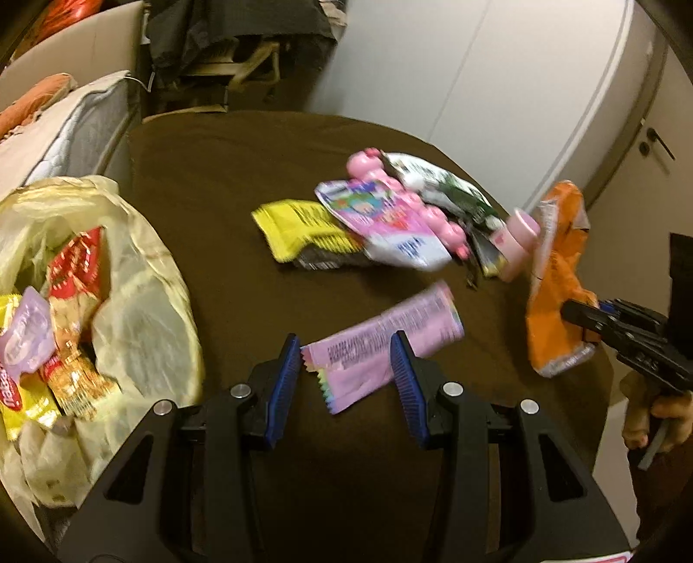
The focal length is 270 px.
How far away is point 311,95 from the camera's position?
1.260 metres

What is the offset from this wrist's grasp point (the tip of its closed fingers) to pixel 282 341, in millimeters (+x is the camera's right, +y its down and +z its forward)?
(-31, -1, 2)

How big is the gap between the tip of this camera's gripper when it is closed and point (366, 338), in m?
0.015

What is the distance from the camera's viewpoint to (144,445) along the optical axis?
4.8cm

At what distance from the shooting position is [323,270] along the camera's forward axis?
17.2 centimetres

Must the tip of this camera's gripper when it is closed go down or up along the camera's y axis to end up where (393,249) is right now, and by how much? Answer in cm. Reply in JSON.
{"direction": "up", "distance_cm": 5.0}

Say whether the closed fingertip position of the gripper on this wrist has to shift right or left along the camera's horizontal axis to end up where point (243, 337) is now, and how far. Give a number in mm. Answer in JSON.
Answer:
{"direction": "left", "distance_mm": 50}

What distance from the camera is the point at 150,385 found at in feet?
0.278

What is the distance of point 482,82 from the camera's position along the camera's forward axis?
492 mm

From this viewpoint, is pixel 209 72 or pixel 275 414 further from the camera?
pixel 209 72

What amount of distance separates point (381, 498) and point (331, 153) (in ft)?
1.051

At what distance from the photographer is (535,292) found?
141 mm

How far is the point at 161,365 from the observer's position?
90 mm

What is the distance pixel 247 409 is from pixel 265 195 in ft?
0.565

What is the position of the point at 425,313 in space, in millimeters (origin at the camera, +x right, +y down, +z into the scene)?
(51, 24, 160)

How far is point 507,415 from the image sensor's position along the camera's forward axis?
64 mm

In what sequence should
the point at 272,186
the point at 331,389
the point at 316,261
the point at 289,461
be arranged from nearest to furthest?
the point at 289,461 → the point at 331,389 → the point at 316,261 → the point at 272,186

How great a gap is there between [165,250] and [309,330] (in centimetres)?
9.2

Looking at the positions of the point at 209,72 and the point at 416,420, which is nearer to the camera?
the point at 416,420

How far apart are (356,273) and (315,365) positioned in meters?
0.075

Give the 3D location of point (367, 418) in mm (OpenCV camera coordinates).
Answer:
(12, 71, 119)

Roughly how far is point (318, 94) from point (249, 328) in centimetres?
147.9

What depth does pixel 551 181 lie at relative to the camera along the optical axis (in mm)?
442

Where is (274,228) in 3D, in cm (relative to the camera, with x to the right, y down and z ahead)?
(-4.2, -2.9, 15.7)

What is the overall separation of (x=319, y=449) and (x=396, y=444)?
40mm

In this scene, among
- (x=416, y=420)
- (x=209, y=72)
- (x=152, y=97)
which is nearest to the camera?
(x=416, y=420)

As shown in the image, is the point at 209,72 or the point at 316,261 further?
the point at 209,72
